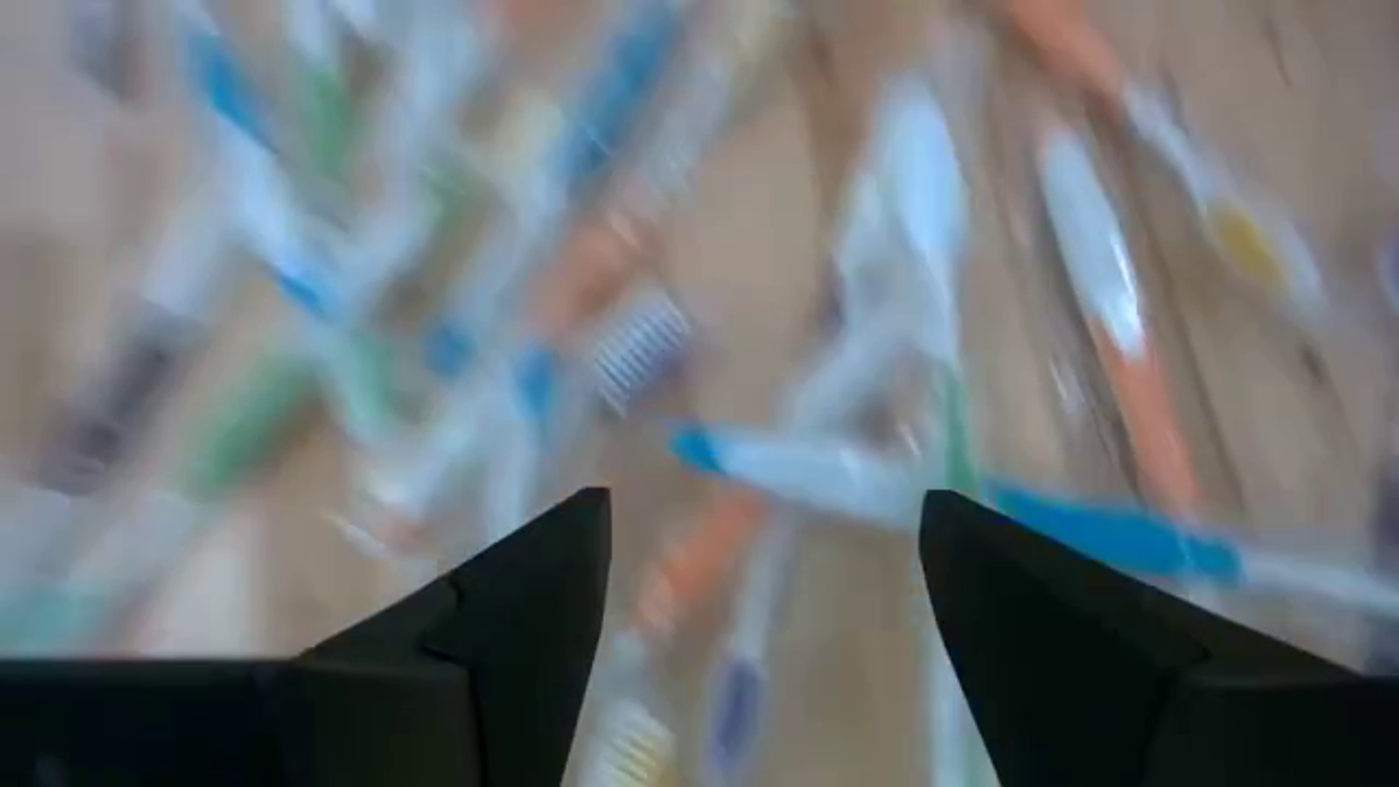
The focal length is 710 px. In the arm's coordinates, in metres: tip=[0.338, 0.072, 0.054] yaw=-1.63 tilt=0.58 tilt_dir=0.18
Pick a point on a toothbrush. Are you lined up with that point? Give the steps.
Toothbrush: at (1255, 239)
Spot straight below the gripper: (784, 527)
Gap right in the picture ≈ 0.115 m
Gap up in the picture ≈ 0.068 m
Picture right, in the arm's axes = (cos(yaw), sin(yaw)) = (cos(-1.63), sin(-1.63)) = (-0.059, -0.998)
Picture up, in the arm's axes = (-sin(yaw), cos(yaw)) = (0.998, -0.059)
Move = gap right × picture right + gap up × picture up = 0.115 × (-0.059, -0.998) + 0.068 × (0.998, -0.059) = (0.061, -0.119) m
Target = tip + move = (0.338, 0.072) + (0.061, -0.119) = (0.399, -0.047) m
Distance to move = √(0.061² + (-0.119)²) = 0.134 m
Lined up (within 0.02 m)? 0.134 ≥ 0.02, so no
